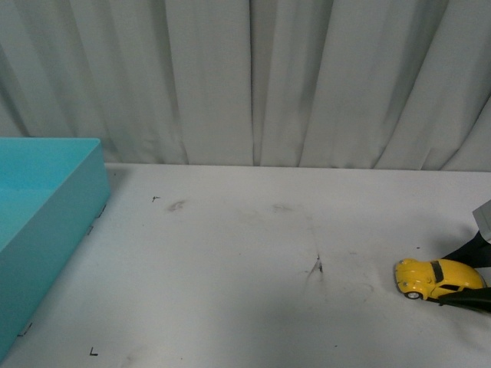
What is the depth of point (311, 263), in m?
0.411
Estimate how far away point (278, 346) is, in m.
0.342
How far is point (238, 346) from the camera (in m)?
0.342
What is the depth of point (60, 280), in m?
0.383
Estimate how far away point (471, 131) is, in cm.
52.0
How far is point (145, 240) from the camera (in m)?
0.447
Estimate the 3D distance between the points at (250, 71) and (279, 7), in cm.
10.0
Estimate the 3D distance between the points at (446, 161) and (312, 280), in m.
0.395
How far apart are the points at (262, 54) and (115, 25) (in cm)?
21.8
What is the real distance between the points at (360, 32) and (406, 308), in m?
0.363
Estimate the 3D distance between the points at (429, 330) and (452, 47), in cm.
37.0
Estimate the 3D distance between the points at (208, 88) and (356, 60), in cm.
22.6
